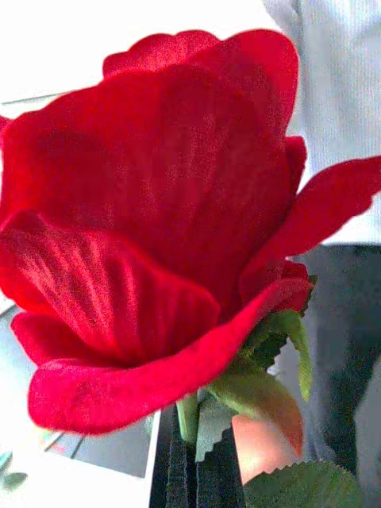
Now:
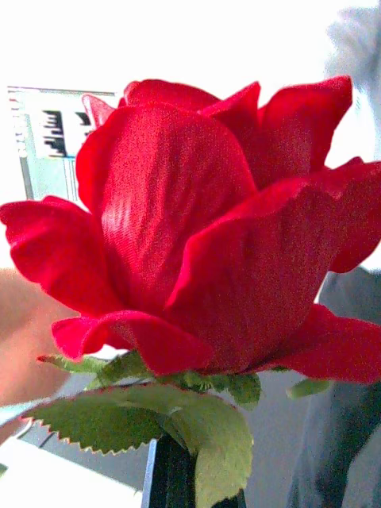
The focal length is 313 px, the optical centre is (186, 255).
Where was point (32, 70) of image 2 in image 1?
out of view
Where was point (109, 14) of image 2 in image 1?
[54, 8]
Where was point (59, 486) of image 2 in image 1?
[72, 485]
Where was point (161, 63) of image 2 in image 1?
[118, 47]
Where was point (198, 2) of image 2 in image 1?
out of view
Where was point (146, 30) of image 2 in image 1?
[95, 16]
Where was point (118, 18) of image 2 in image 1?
[64, 10]
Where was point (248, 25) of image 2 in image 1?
out of view
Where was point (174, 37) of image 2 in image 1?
[125, 17]
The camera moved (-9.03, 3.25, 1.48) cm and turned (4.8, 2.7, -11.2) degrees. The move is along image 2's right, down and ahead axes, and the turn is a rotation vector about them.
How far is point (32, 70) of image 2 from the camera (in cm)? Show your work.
Match in image 1: out of view, so can't triangulate
Estimated depth ≈ 167.7 cm
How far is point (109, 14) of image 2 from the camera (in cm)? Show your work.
Match in image 1: (54, 8)
Lens distortion: too large to triangulate
Estimated depth ≈ 156.2 cm
